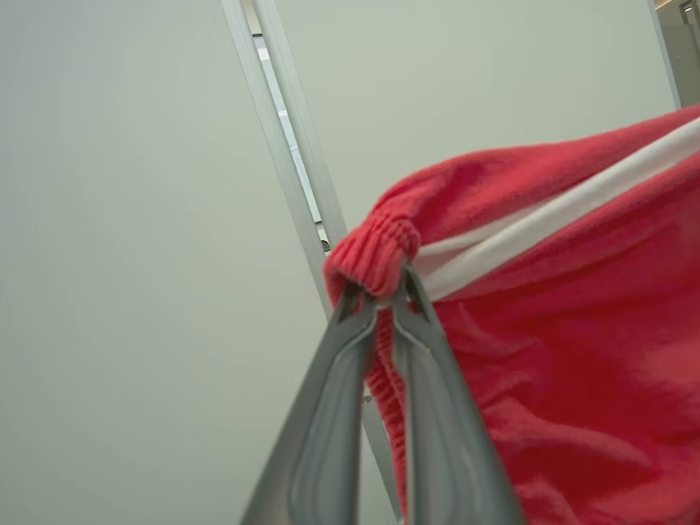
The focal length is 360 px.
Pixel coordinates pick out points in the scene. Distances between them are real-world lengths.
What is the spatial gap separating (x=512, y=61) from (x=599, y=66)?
23.5cm

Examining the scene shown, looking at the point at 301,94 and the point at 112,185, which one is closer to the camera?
the point at 112,185

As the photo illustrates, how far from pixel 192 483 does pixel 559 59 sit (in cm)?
105.7

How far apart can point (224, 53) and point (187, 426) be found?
0.60 m

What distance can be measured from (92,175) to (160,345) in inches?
10.84

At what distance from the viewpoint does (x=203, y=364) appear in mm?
574

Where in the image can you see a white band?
[599, 190]

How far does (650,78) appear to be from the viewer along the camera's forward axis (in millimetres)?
740

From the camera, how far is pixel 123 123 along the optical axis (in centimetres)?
55.3

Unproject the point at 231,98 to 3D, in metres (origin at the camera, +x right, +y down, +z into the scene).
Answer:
(-0.193, -0.270, 0.585)

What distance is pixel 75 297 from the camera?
53.8cm

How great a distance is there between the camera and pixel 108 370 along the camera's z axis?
0.55 m

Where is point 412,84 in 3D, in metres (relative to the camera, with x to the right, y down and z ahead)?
(0.117, -0.332, 0.649)

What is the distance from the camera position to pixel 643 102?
761mm

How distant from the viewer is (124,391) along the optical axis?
1.802ft

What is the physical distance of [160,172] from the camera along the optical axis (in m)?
0.56
